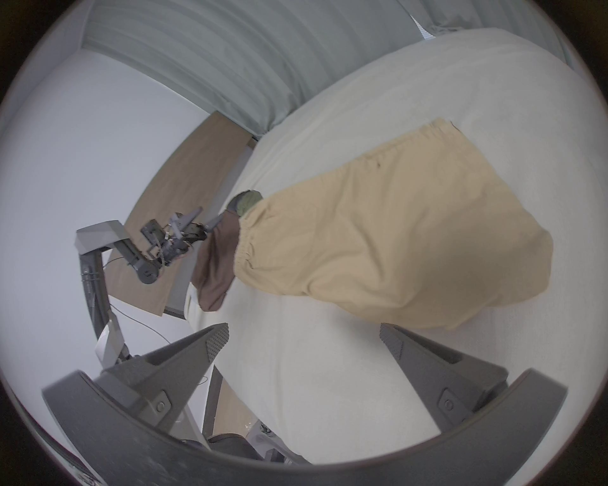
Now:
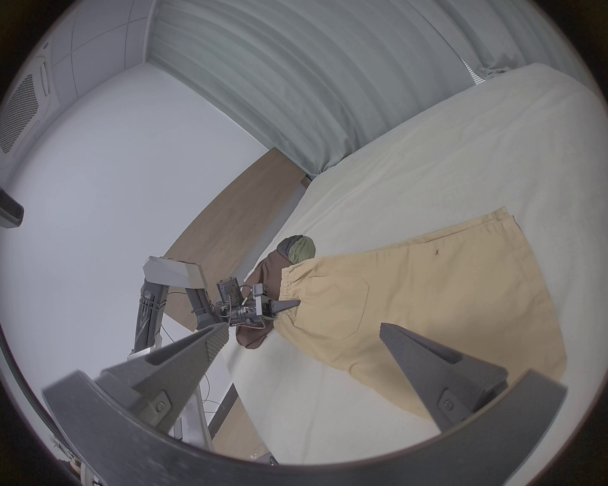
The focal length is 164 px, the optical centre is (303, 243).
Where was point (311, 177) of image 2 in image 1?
[257, 138]
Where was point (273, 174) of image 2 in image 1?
[216, 138]
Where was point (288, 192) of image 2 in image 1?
[234, 155]
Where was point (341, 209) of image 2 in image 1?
[286, 156]
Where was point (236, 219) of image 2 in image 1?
[182, 189]
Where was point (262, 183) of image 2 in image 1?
[205, 148]
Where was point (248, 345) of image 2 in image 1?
[209, 308]
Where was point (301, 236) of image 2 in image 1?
[248, 191]
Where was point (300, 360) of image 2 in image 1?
[259, 302]
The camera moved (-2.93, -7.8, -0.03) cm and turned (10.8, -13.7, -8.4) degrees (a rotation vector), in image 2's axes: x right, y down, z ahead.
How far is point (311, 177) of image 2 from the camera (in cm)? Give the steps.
In image 1: (257, 138)
Lens distortion: too large to triangulate
Estimated depth ~ 146.0 cm
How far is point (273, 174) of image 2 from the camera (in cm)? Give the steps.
In image 1: (216, 138)
Lens distortion: too large to triangulate
Estimated depth ~ 128.5 cm
